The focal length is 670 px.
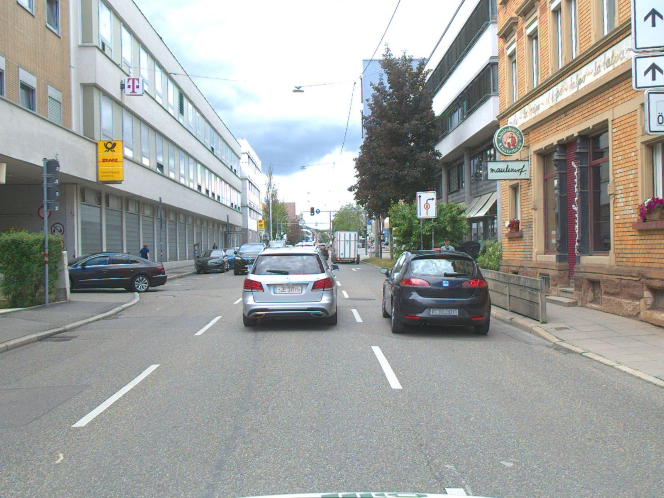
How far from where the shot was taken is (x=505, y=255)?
828 inches

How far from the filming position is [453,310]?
11053mm

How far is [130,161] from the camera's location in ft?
108

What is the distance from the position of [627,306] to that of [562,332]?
210 cm

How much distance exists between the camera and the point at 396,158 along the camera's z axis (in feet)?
132

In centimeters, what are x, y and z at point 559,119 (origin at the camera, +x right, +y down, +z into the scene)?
(550, -299, 1614)

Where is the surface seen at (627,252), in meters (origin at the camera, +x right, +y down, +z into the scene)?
(5.66, 0.06, 12.78)

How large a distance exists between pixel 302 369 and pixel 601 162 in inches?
366

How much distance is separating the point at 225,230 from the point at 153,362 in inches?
2530

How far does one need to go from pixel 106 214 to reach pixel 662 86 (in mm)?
27411

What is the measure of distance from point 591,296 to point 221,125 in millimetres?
55131

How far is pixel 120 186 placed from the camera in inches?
1236

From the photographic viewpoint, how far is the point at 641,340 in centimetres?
1021

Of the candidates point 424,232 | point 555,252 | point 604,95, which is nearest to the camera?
point 604,95

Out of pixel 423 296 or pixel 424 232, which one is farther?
pixel 424 232

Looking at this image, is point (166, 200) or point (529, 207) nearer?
point (529, 207)

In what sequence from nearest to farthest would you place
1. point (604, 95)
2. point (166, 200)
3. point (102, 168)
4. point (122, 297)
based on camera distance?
point (604, 95), point (122, 297), point (102, 168), point (166, 200)

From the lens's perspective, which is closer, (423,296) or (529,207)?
(423,296)

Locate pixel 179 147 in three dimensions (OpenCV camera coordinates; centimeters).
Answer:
(-1034, -657, 4541)

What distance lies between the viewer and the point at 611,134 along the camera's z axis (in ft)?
43.4

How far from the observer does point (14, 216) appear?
27.8 metres

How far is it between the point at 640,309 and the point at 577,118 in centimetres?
481

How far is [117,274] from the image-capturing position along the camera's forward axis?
79.6 feet
